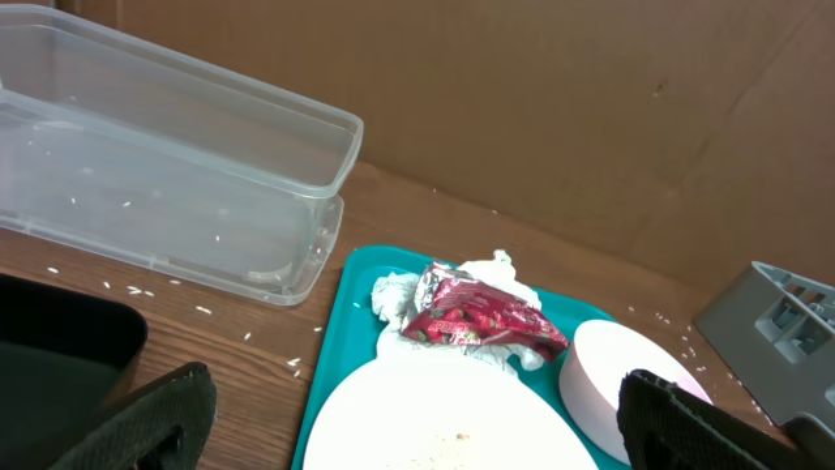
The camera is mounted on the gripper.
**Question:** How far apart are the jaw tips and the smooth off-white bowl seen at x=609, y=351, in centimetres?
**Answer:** around 28.9 cm

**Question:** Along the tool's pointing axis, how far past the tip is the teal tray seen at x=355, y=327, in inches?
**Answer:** around 7.7 in

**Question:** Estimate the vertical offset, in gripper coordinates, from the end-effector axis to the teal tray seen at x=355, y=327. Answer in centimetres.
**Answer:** 13.7 cm down

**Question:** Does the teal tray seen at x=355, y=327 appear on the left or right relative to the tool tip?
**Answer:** left

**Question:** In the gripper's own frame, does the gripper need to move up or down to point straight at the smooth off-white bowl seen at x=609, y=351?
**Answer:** down

